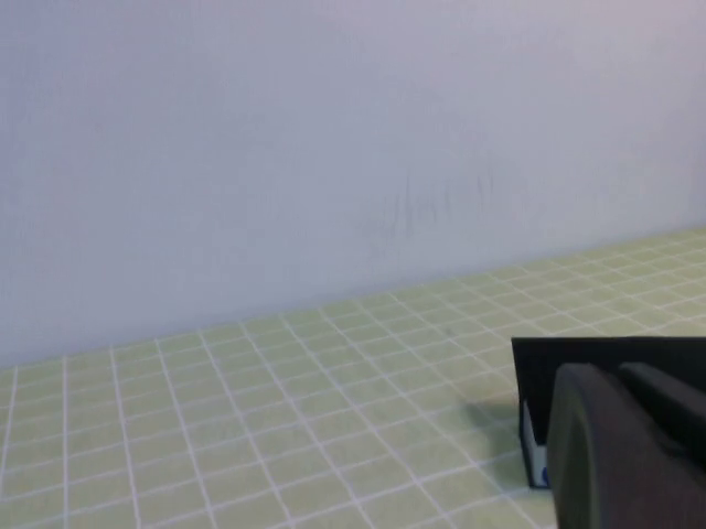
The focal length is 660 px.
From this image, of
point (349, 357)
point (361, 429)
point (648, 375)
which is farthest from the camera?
point (349, 357)

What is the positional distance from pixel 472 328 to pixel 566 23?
15.03 inches

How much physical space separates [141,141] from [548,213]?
0.520 m

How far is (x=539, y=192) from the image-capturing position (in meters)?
0.864

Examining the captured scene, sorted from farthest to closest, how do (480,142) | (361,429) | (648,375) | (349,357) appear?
(480,142) → (349,357) → (361,429) → (648,375)

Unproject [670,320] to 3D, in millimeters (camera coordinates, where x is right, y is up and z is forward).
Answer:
(334, -49, 699)

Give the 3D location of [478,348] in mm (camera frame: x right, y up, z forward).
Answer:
(127, -74, 655)

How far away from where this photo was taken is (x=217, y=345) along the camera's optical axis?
2.345 feet

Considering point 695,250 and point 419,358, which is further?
point 695,250

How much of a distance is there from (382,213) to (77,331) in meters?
0.363

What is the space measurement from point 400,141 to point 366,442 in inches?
15.02

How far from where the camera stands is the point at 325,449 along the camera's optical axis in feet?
1.696

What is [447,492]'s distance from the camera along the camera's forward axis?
17.88 inches

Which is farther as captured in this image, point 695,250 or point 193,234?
point 695,250

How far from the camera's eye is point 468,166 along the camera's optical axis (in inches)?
31.99

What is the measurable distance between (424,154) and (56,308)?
43.8 centimetres

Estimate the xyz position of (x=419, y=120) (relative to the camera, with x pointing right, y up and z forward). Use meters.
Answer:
(0.082, 0.176, 0.766)

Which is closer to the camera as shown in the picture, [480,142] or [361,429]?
[361,429]

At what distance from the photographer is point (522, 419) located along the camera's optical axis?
1.614 ft

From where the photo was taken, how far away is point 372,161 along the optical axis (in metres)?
0.763

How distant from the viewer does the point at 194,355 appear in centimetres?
69.5

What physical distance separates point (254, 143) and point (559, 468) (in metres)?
0.639

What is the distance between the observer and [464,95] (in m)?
0.774
